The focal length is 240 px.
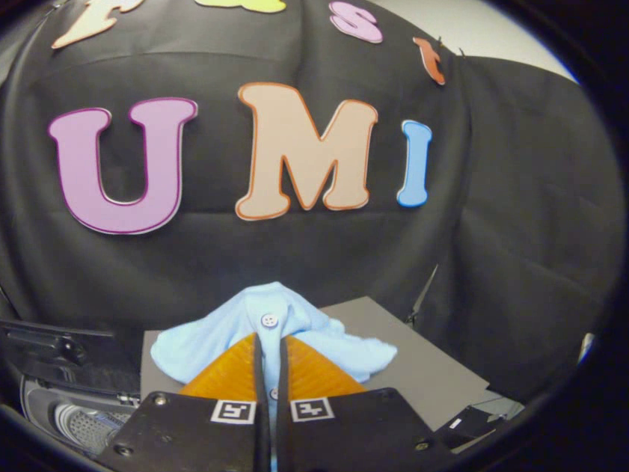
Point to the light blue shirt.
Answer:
(268, 327)

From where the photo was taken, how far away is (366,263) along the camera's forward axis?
2.289 ft

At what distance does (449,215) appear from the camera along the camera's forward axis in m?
0.851

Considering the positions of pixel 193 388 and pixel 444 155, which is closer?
pixel 193 388

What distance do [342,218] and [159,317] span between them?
1.727ft

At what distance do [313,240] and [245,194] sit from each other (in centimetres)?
20.8

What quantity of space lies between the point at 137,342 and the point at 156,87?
687 millimetres

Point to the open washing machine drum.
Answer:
(84, 422)

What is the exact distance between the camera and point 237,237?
488 millimetres

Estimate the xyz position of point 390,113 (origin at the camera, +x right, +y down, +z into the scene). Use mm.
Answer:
(213, -360, 544)

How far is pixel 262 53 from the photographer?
1.135 feet

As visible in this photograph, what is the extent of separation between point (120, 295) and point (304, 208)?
48.6 centimetres

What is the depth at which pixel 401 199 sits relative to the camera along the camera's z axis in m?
0.667

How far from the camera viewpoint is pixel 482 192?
84.4 cm

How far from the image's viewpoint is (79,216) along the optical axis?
320mm

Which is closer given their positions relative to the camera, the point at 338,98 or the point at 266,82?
the point at 266,82

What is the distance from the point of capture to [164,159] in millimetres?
354

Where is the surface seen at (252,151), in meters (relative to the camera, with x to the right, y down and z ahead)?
(-0.110, -0.181, 0.420)

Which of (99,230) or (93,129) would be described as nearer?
(93,129)
